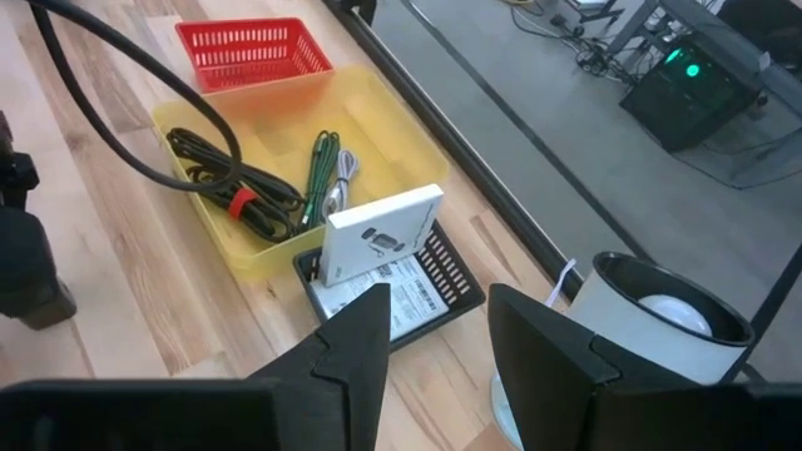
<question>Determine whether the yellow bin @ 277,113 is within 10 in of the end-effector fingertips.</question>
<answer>no</answer>
